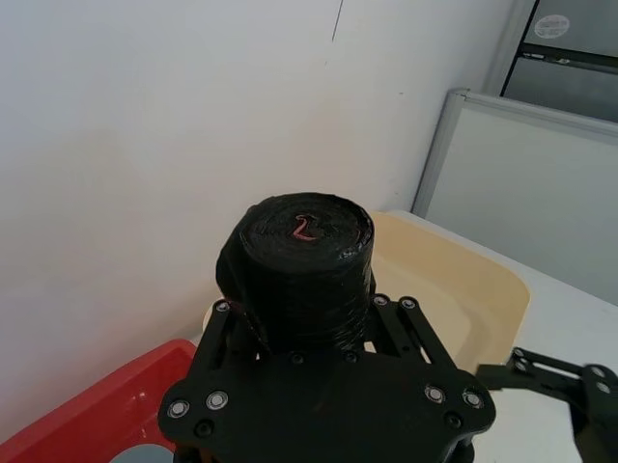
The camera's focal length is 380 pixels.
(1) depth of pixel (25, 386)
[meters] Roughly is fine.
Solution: 0.29 m
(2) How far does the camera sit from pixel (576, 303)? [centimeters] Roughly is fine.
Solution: 61 cm
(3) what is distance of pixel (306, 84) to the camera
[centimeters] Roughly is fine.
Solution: 42 cm
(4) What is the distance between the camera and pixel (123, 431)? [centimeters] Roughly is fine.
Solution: 33 cm
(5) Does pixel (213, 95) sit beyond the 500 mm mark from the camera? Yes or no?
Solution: no
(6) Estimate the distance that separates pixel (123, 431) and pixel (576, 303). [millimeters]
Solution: 665 mm
